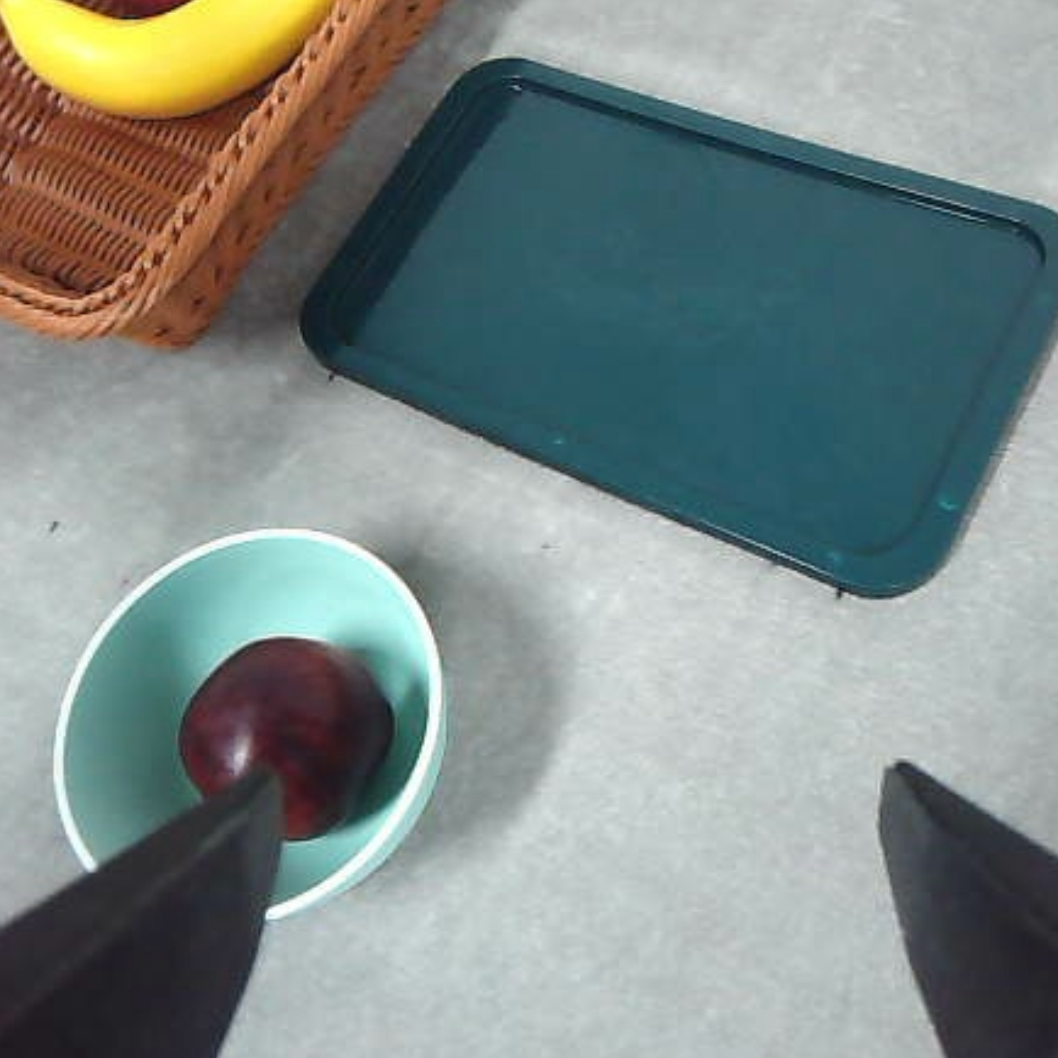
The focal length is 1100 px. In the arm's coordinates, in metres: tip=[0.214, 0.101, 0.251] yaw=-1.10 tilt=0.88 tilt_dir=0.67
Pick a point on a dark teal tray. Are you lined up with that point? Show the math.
Dark teal tray: pixel (695, 310)
Going straight down, the gripper lands at: (752, 996)
Error right in the picture ≈ -0.005 m
Error up in the picture ≈ 0.238 m
Picture right, in the arm's axes = (cos(yaw), sin(yaw)) = (cos(-1.10), sin(-1.10)) = (0.454, -0.891)
Picture up, in the arm's axes = (-sin(yaw), cos(yaw)) = (0.891, 0.454)
Move = error right × picture right + error up × picture up = -0.005 × (0.454, -0.891) + 0.238 × (0.891, 0.454) = (0.210, 0.113) m
Target = tip + move = (0.214, 0.101) + (0.210, 0.113) = (0.424, 0.214) m
Distance to move = √(0.210² + 0.113²) = 0.238 m
Lined up (within 0.02 m)? 0.238 ≥ 0.02, so no
